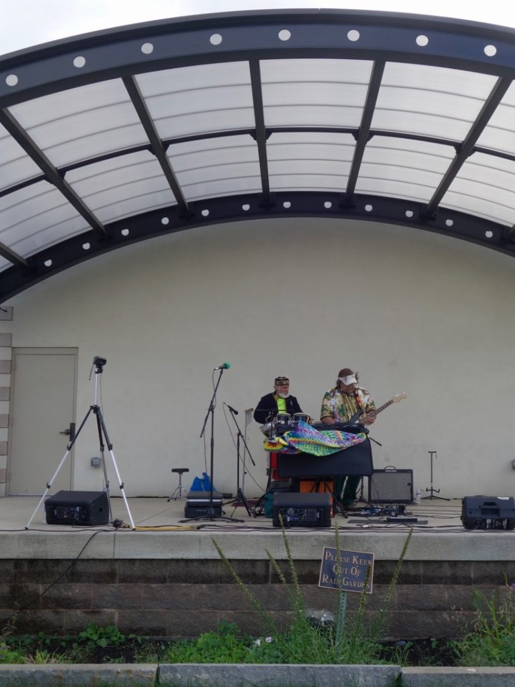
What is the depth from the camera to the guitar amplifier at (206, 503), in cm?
726.6
